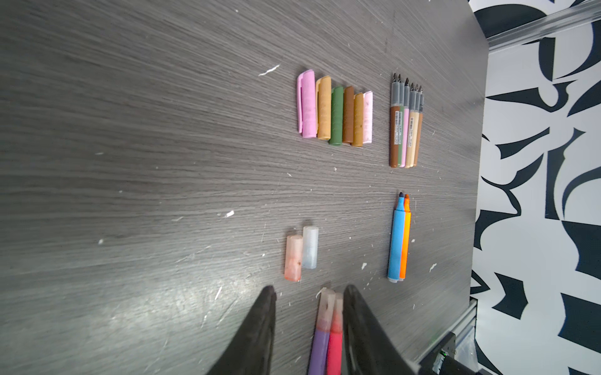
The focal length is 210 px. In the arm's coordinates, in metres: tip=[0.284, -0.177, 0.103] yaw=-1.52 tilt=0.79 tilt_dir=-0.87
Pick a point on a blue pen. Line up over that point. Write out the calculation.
Blue pen: at (399, 211)
Going straight down, the gripper lands at: (231, 245)
Gap right in the picture ≈ 0.242 m
Gap up in the picture ≈ 0.002 m
Picture right, in the arm's axes = (cos(yaw), sin(yaw)) = (cos(-1.52), sin(-1.52)) = (0.051, -0.999)
Picture up, in the arm's axes = (-sin(yaw), cos(yaw)) = (0.999, 0.051)
Move = gap right · picture right + gap up · picture up = 0.242 · (0.051, -0.999) + 0.002 · (0.999, 0.051) = (0.014, -0.242) m
New position = tip + move = (0.284, -0.177) + (0.014, -0.242) = (0.298, -0.419) m
Length of the move = √(0.014² + (-0.242)²) = 0.242 m
Lined up before moving (within 0.02 m)? 0.242 ≥ 0.02, so no
